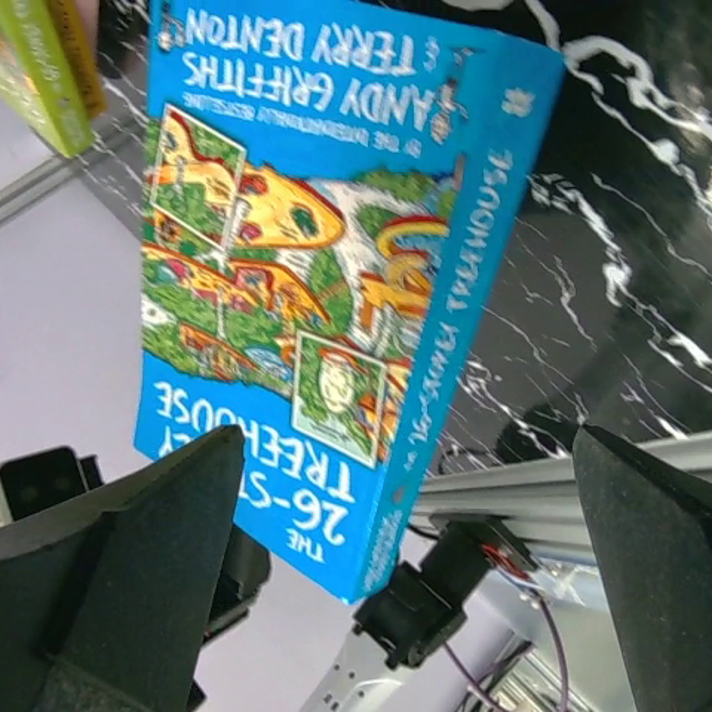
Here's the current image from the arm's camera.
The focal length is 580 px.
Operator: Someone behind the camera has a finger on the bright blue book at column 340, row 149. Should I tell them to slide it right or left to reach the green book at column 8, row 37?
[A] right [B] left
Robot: [B]
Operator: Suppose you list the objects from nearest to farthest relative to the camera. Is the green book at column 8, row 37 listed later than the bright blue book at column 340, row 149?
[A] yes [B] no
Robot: [A]
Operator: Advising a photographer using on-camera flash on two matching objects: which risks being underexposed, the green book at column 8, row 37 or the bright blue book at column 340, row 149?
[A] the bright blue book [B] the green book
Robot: [B]
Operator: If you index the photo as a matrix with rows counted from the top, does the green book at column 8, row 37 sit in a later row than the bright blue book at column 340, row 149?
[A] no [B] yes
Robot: [A]
